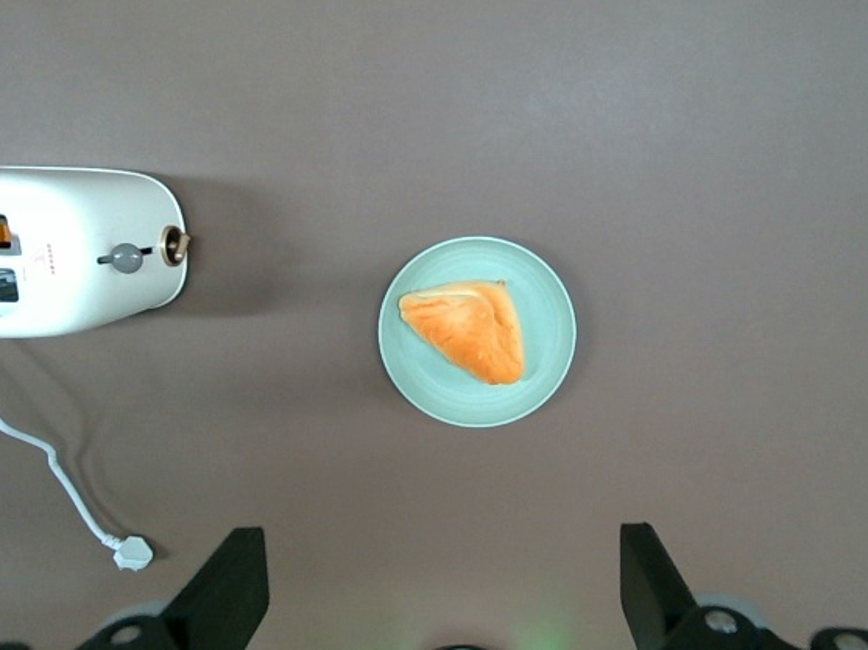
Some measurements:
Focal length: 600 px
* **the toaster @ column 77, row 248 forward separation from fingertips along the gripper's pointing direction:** 310 millimetres
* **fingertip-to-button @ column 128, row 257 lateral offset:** Left 281 millimetres
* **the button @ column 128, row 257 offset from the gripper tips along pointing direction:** 335 millimetres
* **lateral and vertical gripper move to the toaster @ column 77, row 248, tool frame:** Left 306 millimetres, up 63 millimetres
